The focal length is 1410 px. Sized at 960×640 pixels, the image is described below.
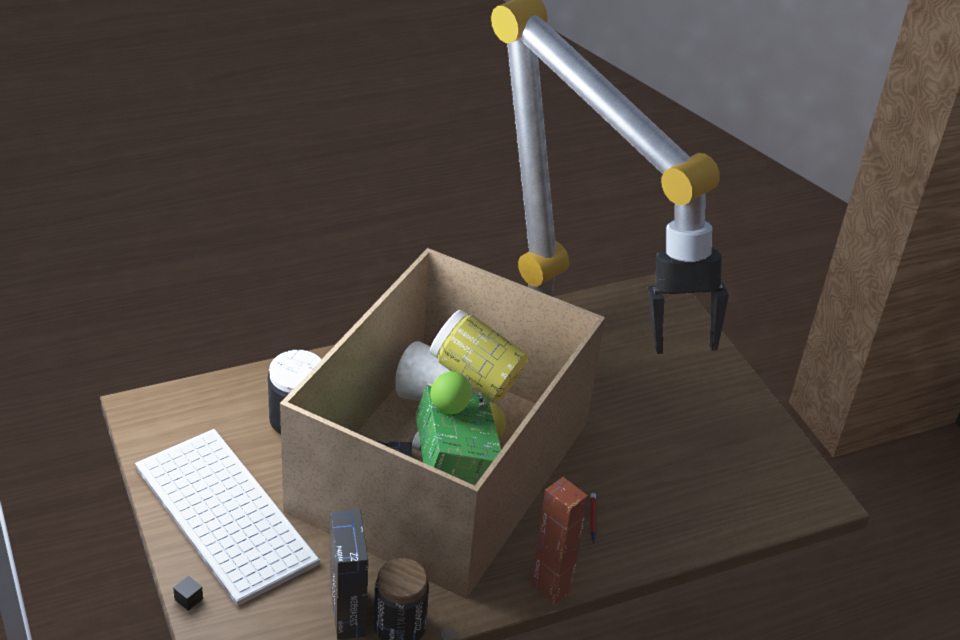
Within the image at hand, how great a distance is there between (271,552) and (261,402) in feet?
1.033

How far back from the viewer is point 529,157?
215.6 centimetres

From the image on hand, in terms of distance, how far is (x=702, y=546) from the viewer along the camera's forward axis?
2041 mm

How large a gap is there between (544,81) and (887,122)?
1.888 meters

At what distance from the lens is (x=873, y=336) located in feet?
10.688

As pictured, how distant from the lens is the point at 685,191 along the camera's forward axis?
6.443 ft

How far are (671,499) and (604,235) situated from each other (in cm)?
211.0

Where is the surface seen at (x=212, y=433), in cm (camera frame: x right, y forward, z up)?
(-40.2, 212.2, -17.1)

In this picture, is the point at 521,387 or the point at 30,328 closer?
the point at 521,387

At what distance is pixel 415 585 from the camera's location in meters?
1.819

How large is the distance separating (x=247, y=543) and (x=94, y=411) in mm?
1627

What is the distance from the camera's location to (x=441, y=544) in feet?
6.220

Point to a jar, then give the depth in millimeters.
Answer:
(401, 600), 1807 millimeters

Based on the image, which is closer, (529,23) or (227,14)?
(529,23)

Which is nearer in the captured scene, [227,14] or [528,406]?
[528,406]

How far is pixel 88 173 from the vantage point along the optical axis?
420.1cm

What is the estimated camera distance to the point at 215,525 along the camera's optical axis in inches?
78.14

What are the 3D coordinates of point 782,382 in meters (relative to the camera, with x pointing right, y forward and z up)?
(0.798, 3.721, -0.165)
